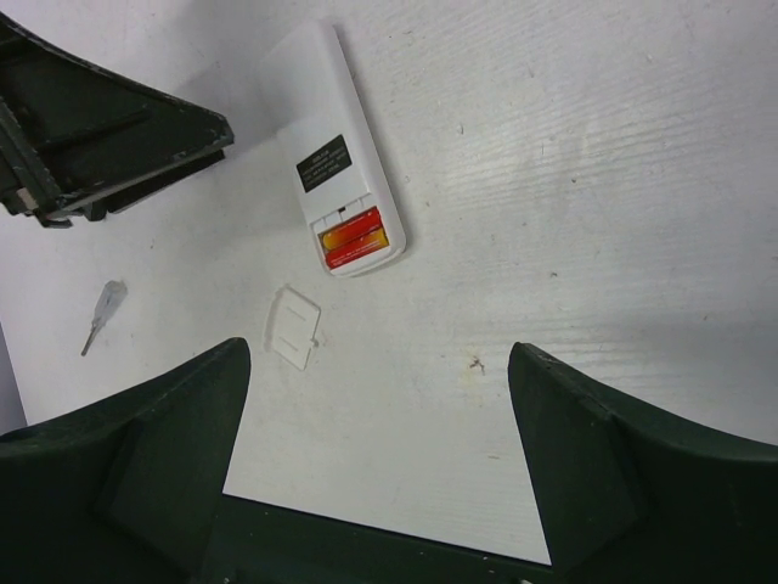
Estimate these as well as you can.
(1) Pick the item nearer the photo's left edge: the screwdriver at 114,291 or the small dark label at 331,158?
Solution: The screwdriver
(2) If the robot was trying to centre the screwdriver at 114,291, did its aim overshoot to the left?
Solution: No
(3) Suppose both were swapped for identical balls at the same spots. Which ball would appear larger, the small dark label at 331,158 or the screwdriver at 114,291?
Solution: The small dark label
